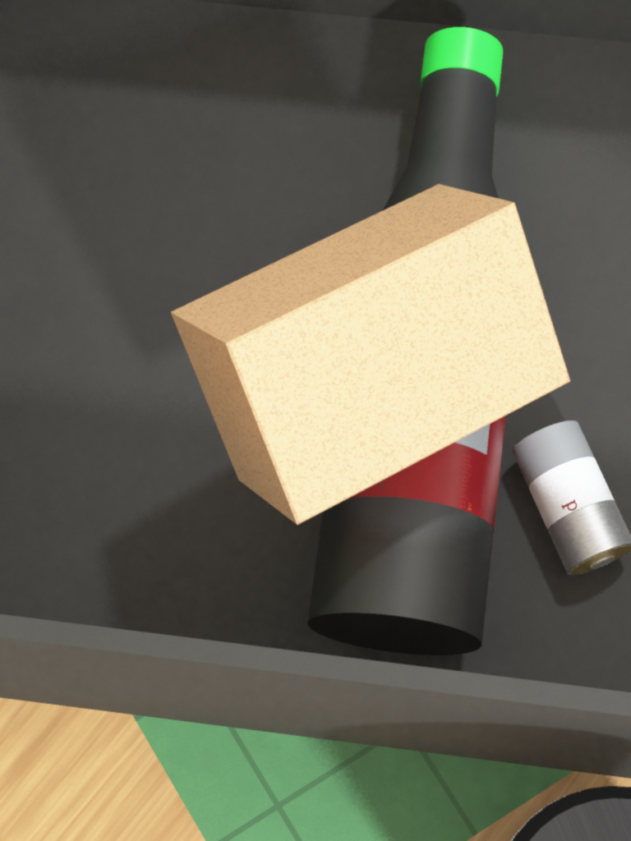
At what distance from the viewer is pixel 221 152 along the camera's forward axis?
677mm

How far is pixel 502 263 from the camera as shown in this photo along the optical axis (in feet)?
1.72

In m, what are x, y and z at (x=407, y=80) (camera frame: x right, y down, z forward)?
(0.037, -0.137, 0.684)

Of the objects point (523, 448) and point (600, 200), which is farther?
point (600, 200)

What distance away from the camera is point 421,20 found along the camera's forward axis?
692 mm

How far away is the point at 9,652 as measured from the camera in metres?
0.52

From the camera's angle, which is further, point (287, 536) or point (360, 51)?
point (360, 51)

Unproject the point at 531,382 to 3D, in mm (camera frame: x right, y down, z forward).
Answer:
(69, -12, 538)

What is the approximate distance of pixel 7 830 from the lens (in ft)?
1.95

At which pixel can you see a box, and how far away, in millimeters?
[373,347], 513 millimeters

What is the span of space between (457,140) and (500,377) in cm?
12.8

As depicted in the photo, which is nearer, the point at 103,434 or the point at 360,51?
the point at 103,434

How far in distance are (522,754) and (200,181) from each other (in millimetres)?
257

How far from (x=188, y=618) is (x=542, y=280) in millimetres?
188

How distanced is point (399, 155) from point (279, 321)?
195mm

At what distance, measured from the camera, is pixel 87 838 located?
23.36 inches

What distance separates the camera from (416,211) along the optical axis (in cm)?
54.8

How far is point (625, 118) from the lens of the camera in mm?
675
